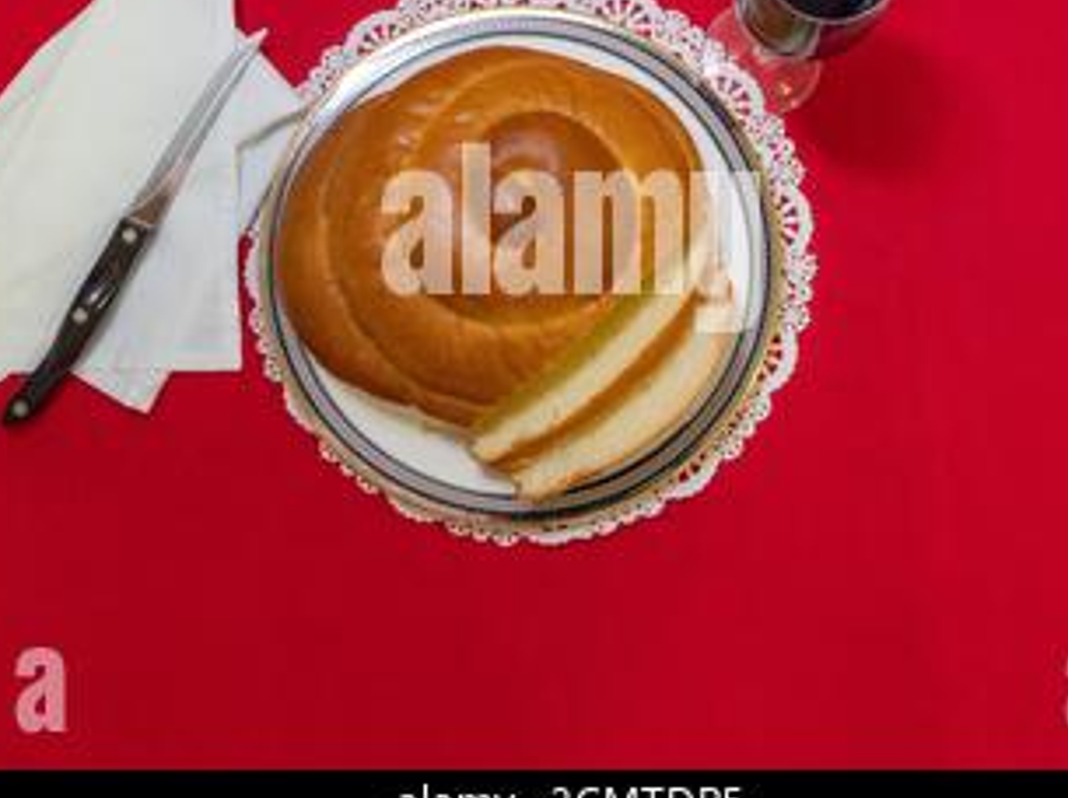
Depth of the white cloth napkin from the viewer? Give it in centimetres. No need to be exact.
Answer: ~115 centimetres
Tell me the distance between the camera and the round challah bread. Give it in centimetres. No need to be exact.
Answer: ~107 centimetres
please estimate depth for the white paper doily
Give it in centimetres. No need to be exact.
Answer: ~117 centimetres
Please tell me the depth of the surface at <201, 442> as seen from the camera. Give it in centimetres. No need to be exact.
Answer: ~115 centimetres
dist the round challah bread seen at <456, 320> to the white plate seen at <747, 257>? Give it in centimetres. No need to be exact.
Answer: ~17 centimetres
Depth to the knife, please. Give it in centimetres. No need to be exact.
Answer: ~114 centimetres
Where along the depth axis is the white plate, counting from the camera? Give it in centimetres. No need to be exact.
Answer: ~115 centimetres
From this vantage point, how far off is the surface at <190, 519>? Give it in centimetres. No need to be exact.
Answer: ~115 centimetres
